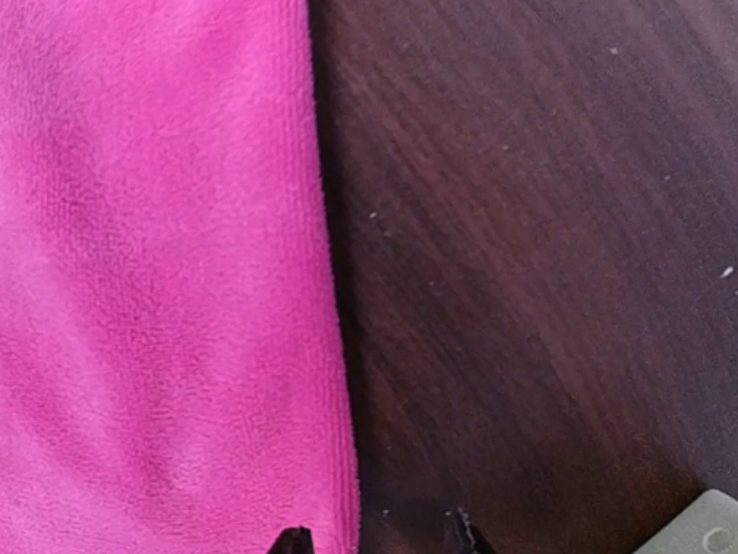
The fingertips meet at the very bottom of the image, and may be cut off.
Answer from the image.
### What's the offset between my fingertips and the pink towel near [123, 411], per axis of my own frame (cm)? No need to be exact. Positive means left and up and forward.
(6, 2, 2)

